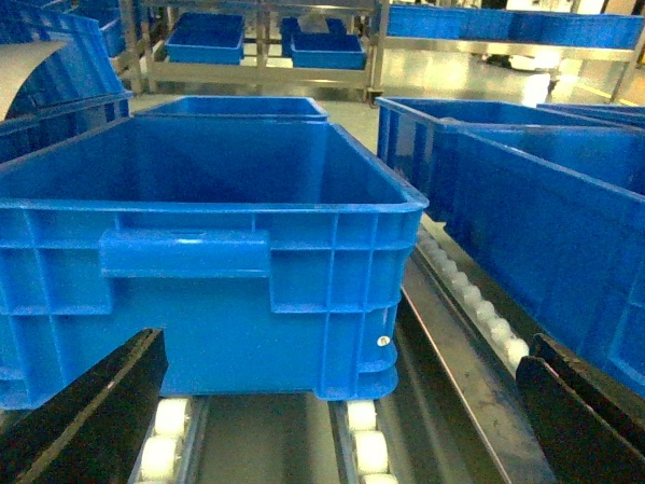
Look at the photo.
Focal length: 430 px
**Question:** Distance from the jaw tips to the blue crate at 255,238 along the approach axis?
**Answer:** 0.153 m

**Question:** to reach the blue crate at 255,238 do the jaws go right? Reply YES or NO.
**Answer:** NO

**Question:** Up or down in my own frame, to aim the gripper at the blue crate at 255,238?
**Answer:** down

